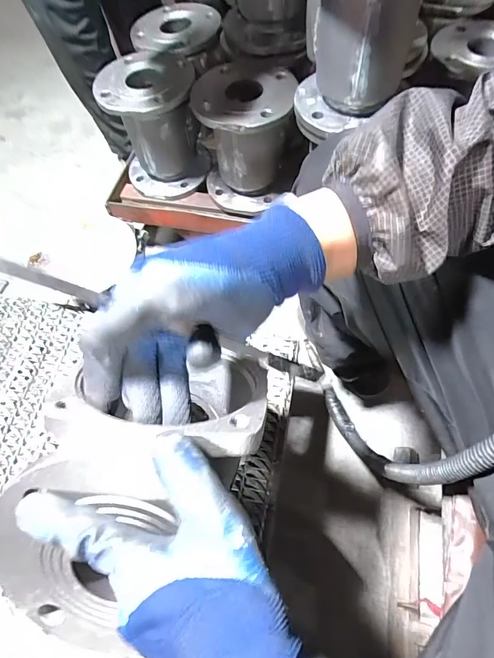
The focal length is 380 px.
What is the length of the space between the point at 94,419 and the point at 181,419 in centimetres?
5.6

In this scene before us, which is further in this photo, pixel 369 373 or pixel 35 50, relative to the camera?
pixel 35 50

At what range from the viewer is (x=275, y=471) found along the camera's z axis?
18.49 inches

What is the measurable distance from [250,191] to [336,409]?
1.514 ft

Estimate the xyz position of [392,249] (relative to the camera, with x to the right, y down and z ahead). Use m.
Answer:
(0.093, -0.051, 0.246)

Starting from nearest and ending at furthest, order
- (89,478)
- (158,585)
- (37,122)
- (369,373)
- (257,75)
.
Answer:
(158,585) < (89,478) < (369,373) < (257,75) < (37,122)

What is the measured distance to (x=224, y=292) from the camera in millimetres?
214

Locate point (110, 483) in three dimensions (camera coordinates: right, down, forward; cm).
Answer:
(-8.4, 9.5, 23.6)

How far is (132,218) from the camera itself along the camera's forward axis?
2.642 feet

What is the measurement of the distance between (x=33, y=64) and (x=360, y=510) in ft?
5.319

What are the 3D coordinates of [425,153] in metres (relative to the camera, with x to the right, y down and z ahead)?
(0.113, -0.112, 0.243)

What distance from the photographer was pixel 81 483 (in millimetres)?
235

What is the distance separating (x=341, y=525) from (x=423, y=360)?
15.51 inches

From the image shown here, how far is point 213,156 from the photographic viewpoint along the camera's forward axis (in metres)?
0.910

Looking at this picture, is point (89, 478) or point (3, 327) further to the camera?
point (3, 327)

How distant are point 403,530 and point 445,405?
33.2cm

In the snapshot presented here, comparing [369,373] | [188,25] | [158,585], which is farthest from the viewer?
[188,25]

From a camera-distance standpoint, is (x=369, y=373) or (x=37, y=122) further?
(x=37, y=122)

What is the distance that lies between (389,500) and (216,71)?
77.6cm

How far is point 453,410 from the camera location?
1.118 ft

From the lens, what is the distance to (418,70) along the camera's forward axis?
2.150 ft

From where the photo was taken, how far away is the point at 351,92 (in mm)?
534

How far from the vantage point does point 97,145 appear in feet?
3.785
